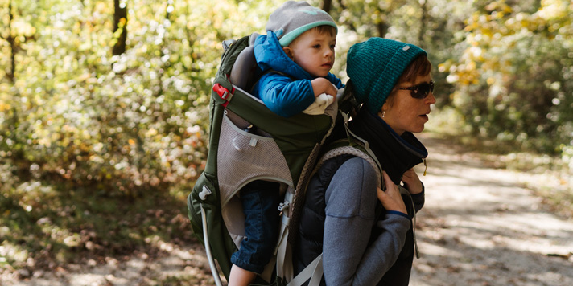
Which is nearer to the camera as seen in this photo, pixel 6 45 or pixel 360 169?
pixel 360 169

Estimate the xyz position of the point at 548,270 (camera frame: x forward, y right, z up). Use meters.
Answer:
(5.98, 3.13, -1.52)

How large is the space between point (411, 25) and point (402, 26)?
422 millimetres

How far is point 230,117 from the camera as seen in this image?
6.11ft

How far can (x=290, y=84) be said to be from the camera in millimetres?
1772

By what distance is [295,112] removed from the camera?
175 cm

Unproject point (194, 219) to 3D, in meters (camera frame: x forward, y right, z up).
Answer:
(2.07, -0.37, -0.31)

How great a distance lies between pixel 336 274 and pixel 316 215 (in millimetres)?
225

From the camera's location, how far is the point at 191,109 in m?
6.32

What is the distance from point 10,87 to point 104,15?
6.04 feet

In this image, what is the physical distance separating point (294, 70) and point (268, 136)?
12.4 inches

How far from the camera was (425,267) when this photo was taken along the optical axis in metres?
5.96

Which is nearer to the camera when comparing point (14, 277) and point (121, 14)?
point (14, 277)

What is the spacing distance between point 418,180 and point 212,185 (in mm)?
864

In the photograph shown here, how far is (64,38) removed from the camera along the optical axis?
22.6ft

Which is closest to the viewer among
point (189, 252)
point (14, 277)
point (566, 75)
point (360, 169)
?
point (360, 169)

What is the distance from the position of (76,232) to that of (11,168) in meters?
1.35

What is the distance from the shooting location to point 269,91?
1.80 m

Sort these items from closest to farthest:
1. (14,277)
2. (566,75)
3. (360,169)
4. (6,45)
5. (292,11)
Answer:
1. (360,169)
2. (292,11)
3. (14,277)
4. (6,45)
5. (566,75)

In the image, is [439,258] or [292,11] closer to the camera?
[292,11]

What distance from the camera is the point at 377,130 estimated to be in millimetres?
1862

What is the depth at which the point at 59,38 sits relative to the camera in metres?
6.89

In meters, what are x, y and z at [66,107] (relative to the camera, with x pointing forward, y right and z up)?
(6.37, -2.68, 0.44)
